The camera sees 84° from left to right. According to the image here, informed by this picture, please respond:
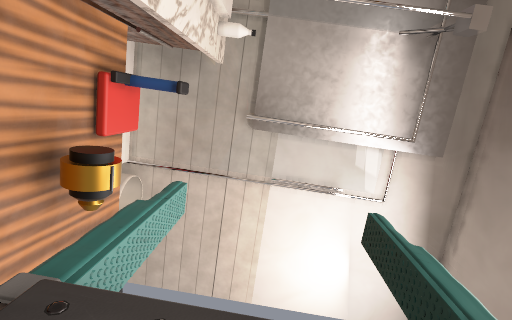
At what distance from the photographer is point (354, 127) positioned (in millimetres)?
2061

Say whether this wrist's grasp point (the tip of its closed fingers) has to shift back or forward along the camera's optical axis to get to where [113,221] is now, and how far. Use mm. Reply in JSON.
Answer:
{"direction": "back", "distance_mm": 73}

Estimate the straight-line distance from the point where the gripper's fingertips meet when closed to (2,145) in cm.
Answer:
44.6

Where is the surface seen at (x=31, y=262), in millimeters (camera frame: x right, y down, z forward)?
(-402, 184, 509)

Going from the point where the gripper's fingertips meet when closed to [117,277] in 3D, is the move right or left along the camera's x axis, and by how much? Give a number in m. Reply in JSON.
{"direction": "left", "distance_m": 0.070}

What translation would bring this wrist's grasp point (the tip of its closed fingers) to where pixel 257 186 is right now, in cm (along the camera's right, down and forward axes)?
(-0.1, 17.3, 206.2)

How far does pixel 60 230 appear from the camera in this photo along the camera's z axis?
572 millimetres

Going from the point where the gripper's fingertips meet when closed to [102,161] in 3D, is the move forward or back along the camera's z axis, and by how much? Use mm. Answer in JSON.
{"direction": "forward", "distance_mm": 284}

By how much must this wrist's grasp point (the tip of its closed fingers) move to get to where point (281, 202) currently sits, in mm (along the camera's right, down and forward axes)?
(192, 303, 2075)

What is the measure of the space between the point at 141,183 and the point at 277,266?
1289 millimetres

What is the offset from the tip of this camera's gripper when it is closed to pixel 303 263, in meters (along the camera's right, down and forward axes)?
(0.383, 0.825, 2.165)

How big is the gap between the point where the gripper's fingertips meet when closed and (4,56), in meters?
0.46

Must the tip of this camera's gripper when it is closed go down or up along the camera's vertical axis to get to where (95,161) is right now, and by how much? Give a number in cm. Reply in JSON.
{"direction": "up", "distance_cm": 3.5}

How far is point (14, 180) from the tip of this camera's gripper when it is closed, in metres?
0.46

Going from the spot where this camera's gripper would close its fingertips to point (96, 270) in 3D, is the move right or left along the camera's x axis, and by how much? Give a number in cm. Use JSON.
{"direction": "left", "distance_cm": 7.0}

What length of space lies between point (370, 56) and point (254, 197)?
1335 millimetres

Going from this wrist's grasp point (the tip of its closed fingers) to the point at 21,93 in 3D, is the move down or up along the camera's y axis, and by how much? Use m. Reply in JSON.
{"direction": "up", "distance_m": 0.140}

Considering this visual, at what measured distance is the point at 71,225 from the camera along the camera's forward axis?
60.4 cm

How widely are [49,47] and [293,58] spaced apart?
67.71 inches

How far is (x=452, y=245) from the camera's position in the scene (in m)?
2.18
